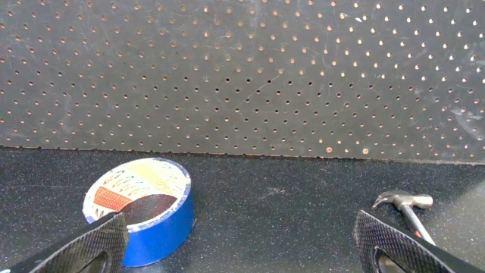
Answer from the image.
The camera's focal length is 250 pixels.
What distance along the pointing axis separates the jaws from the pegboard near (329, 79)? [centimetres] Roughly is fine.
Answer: 23 centimetres
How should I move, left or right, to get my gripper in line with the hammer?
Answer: right
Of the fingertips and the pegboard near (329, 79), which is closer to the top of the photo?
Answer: the pegboard near (329, 79)
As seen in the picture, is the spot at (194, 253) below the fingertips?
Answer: yep
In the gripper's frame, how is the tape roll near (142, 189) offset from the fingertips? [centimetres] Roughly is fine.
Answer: left by 11 centimetres / down by 10 centimetres / forward by 14 centimetres
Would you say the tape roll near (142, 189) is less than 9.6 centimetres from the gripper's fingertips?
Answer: nope
